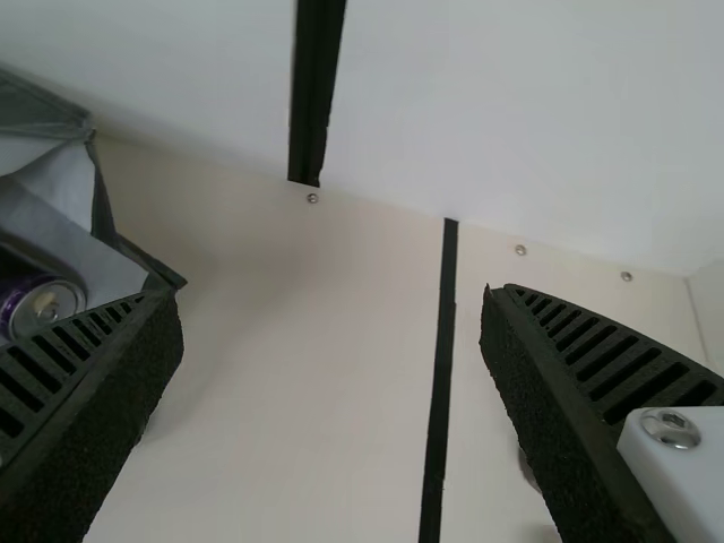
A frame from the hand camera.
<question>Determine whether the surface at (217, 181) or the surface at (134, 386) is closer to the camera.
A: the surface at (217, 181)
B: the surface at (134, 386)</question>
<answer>B</answer>
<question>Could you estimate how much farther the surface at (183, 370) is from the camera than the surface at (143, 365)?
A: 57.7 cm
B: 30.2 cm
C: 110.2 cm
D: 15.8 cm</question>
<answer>B</answer>
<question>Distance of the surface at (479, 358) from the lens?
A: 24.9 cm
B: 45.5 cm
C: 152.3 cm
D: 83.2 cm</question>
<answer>B</answer>
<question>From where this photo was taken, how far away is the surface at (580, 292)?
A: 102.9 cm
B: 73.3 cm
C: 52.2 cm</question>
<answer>C</answer>
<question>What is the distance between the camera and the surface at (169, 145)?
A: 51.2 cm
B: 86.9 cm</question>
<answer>A</answer>
